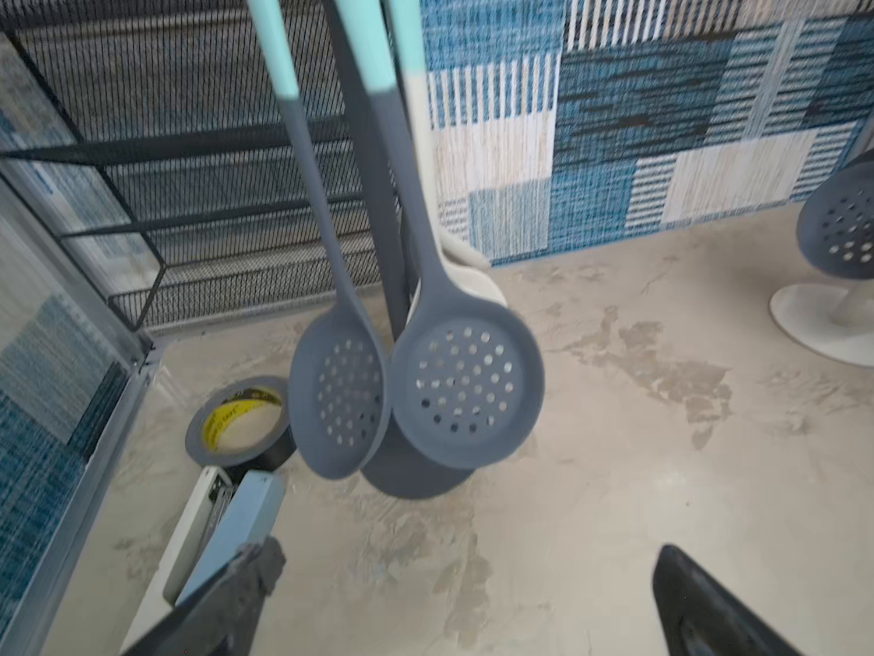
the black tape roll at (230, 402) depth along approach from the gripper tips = 29.0 centimetres
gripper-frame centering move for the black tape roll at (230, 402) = 25.2 centimetres left; 16.1 centimetres down
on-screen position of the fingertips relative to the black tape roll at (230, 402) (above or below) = below
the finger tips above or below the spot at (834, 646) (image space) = above
